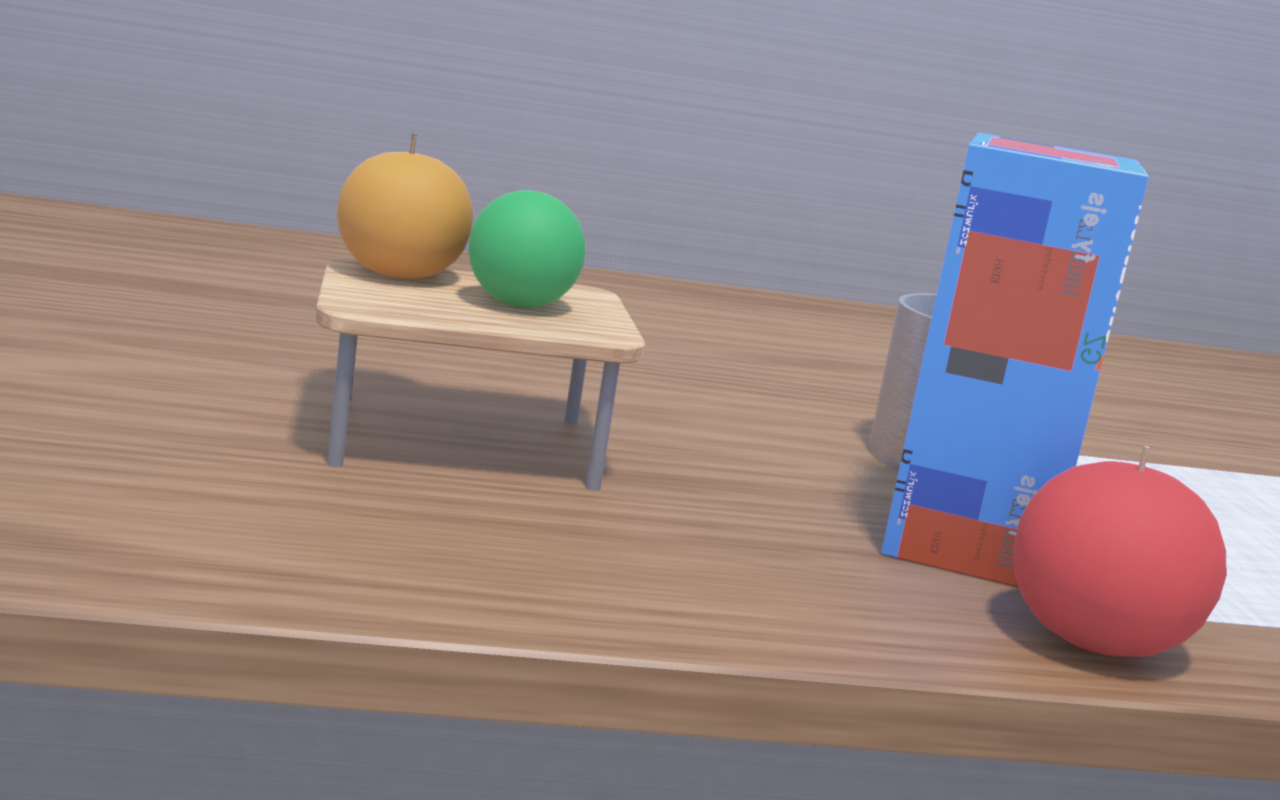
Find which of the surface at (657, 151) and the box at (1011, 347) lies farther from the camera.
[a] the box at (1011, 347)
[b] the surface at (657, 151)
Answer: b
Measure the straight-line distance from the ball at (526, 249) to the box at (1011, 347).
[a] 0.224 meters
[b] 0.107 meters
Answer: a
How far back from the lens is the ball at (526, 249)?
[a] 0.327 meters
[b] 0.679 meters
[c] 1.409 meters
Answer: b
how far away is the surface at (872, 405) from the camera in this shot
[a] 0.422 meters
[b] 0.925 meters
Answer: b
From the camera, how far is the surface at (678, 157)?
[a] 1.888 meters
[b] 4.743 meters
[c] 1.191 meters
[d] 2.992 meters
Answer: c
whats closer to the camera the surface at (845, 234) or the surface at (959, 296)
[a] the surface at (959, 296)
[b] the surface at (845, 234)
Answer: a
What's the range from the camera to the surface at (853, 239)?
[a] 1.229 meters
[b] 0.358 meters
[c] 0.663 meters
Answer: a
